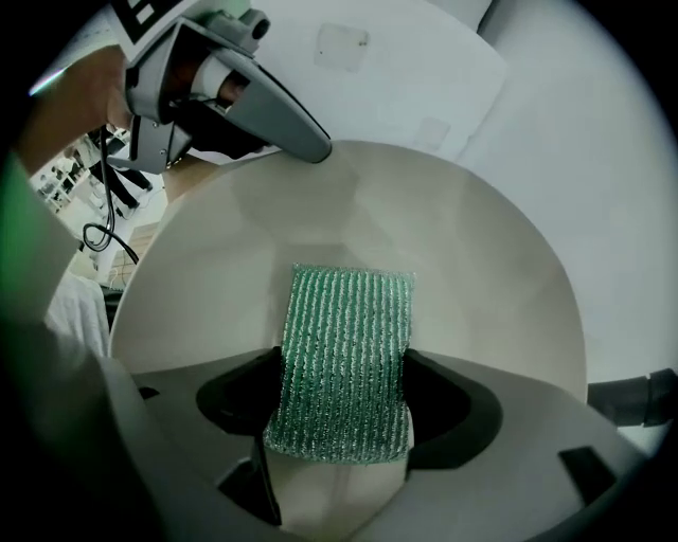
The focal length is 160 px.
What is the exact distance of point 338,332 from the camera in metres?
0.08

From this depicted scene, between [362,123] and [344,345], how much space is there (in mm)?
287

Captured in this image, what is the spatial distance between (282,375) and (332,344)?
3.2 cm

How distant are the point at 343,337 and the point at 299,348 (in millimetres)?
25

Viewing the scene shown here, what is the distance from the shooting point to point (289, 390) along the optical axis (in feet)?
0.23

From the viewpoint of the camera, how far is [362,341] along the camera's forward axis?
0.08 metres

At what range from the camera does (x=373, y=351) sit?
78 mm

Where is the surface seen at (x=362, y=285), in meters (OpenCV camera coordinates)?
(0.014, 0.009, 0.096)

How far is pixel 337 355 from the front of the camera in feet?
0.25

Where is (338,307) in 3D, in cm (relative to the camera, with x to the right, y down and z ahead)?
(-0.1, 2.1, 8.9)

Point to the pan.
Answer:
(477, 297)

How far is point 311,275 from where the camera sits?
0.318 feet

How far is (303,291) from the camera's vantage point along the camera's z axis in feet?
0.31

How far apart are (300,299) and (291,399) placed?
5.5 cm

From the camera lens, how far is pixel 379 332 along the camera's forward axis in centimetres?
8.3
